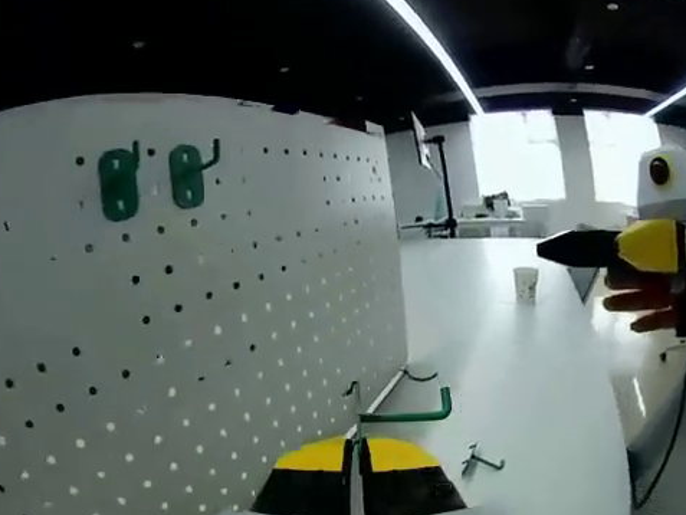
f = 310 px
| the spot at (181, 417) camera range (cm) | 16.6 |
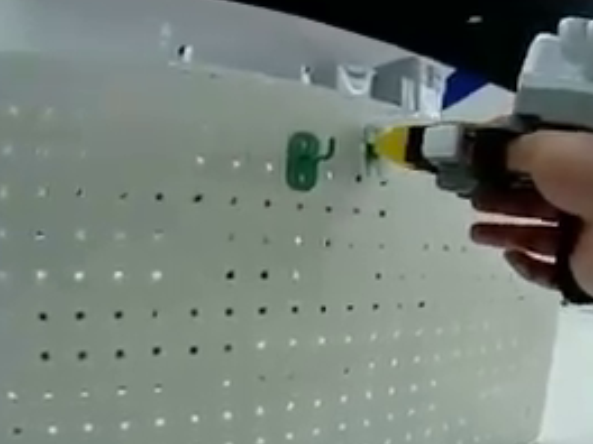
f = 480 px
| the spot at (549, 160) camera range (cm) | 21.6 |
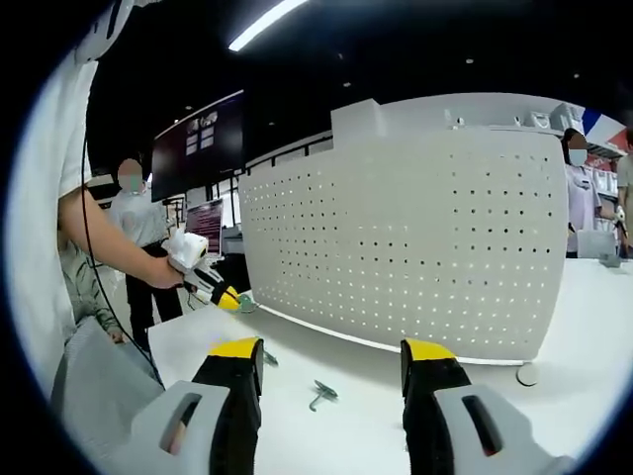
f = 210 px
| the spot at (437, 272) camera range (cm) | 28.3 |
